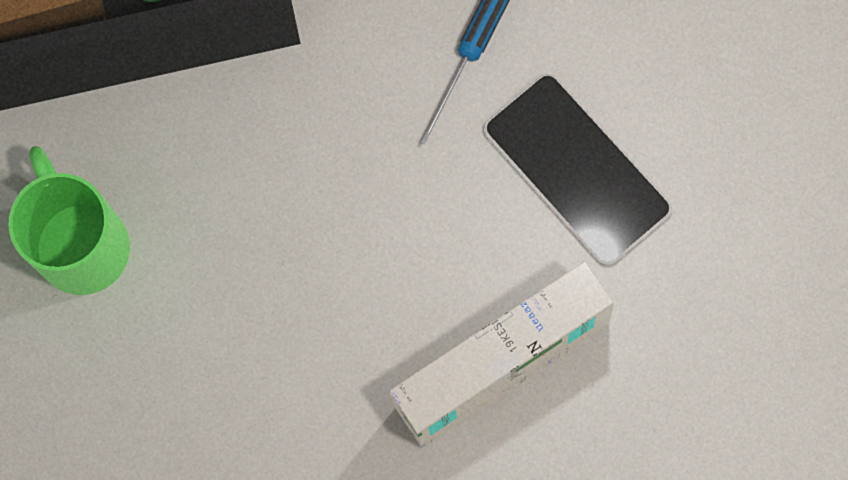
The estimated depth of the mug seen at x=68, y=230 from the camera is 1.76 metres.
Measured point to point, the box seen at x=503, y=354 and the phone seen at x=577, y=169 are 0.19 metres apart.
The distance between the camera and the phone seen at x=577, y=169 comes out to 1.75 metres.
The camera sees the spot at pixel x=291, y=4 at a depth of 1.77 metres.
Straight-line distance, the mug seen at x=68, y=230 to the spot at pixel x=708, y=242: 0.51 metres.
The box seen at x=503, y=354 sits 1.63 metres from the camera.
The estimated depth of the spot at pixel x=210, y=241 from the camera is 1.76 metres.
